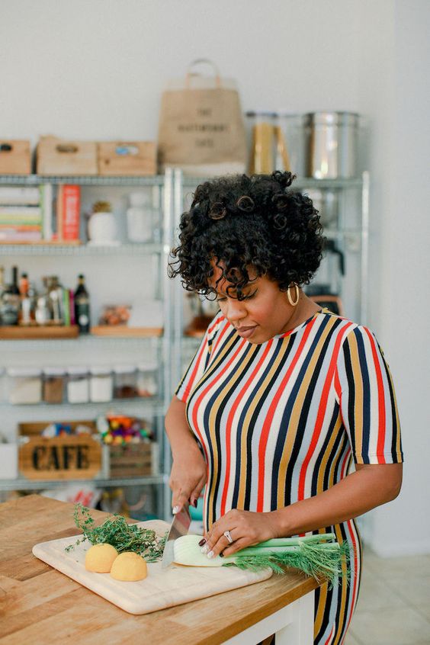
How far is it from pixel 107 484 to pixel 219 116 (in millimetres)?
1966

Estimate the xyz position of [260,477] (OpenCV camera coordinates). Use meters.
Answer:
(0.09, 0.32, 1.42)

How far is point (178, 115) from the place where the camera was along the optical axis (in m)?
3.49

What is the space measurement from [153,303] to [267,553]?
2.52 m

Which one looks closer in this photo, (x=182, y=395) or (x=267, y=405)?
(x=267, y=405)

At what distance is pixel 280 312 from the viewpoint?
1.40 metres

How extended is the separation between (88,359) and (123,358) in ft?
0.64

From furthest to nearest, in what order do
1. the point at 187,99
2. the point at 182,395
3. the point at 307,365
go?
1. the point at 187,99
2. the point at 182,395
3. the point at 307,365

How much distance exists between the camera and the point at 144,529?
141cm

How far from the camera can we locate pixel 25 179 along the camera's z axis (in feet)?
11.3

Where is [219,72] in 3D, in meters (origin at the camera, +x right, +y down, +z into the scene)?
(0.02, -1.40, 3.82)

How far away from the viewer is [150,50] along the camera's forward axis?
148 inches

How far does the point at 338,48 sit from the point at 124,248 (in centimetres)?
174

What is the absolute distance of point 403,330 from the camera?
142 inches

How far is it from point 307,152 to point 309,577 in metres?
2.88

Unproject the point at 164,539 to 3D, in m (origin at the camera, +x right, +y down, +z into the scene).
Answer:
(-0.10, 0.44, 1.38)

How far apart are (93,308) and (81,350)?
0.24m

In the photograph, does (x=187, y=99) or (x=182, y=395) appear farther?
(x=187, y=99)

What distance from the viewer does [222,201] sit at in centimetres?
131

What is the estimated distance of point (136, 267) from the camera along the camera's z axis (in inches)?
152

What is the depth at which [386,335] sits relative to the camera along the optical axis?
143 inches

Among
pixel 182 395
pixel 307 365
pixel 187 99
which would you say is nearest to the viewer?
pixel 307 365
